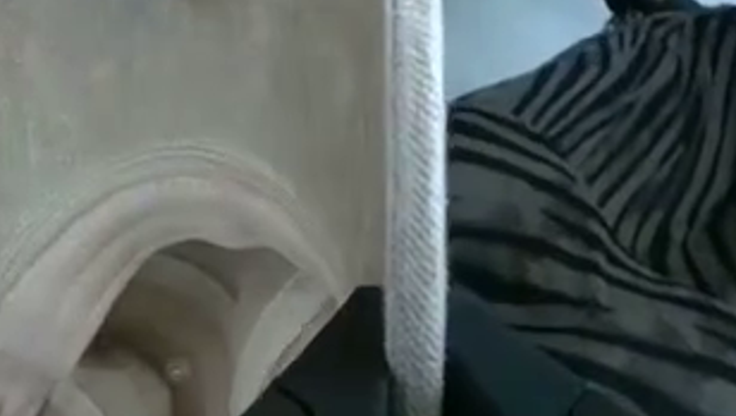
Prompt: Where in the image do you see the beige hat, and how far from the camera (in cm)?
Response: <185, 108>, 15.1 cm

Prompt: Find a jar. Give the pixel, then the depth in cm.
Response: not in view

